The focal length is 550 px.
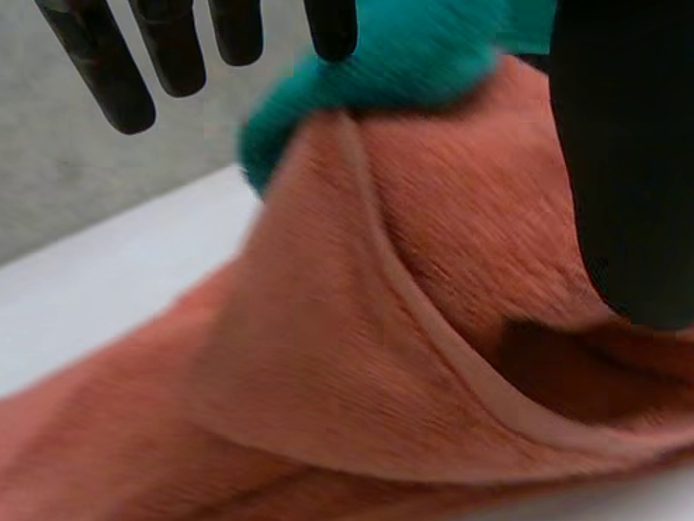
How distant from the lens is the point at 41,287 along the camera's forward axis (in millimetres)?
466

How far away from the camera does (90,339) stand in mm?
334

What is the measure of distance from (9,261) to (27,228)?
41 millimetres

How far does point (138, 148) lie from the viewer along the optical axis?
68.9cm

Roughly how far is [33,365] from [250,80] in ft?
1.93

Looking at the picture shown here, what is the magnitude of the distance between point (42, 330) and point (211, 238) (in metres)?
0.14

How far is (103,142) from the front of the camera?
65.6 cm

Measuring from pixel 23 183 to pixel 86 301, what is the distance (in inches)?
11.22

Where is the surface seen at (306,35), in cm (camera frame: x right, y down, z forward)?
(-6.5, -36.3, 87.5)

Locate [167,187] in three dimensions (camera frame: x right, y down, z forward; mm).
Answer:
(-237, -97, 724)

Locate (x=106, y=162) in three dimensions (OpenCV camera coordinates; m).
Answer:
(-0.293, -0.120, 0.661)

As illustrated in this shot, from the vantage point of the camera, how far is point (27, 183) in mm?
599

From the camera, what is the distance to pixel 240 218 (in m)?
0.49

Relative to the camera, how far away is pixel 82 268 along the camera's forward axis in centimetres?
48.1

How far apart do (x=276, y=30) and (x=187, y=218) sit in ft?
1.39

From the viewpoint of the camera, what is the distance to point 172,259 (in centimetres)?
43.4

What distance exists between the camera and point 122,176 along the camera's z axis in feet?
2.22

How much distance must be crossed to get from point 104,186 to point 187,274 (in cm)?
34.1
